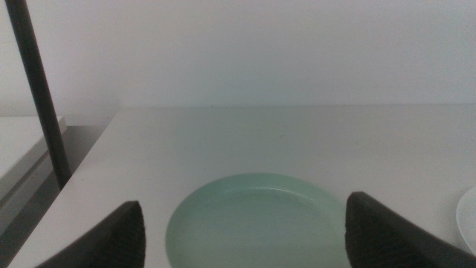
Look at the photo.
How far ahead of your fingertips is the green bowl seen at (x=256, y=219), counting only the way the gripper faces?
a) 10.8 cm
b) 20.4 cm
b

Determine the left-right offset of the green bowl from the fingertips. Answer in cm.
1.6 cm to the right

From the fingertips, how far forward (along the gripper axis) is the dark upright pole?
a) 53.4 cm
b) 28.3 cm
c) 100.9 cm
b

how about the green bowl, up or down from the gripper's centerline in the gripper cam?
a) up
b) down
b

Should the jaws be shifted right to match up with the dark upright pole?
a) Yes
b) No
b

